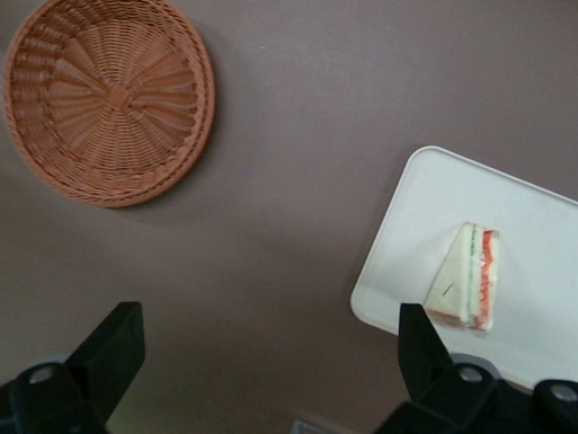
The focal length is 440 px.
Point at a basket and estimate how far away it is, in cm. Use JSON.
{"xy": [108, 95], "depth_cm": 60.9}
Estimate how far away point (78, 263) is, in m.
0.646
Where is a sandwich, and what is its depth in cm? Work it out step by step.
Position in the image: (468, 280)
Edges: (455, 324), (475, 225)
Apparent size = √((475 − 455)² + (324 − 225)²) = 101 px
Actual size ≈ 14.0 cm
Distance = focal length × actual size ÷ apparent size = 440 × 14.0 ÷ 101 = 61.0 cm
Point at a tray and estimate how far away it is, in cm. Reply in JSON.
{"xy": [575, 254], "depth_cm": 59.1}
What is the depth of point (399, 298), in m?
0.612
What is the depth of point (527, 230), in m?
0.594
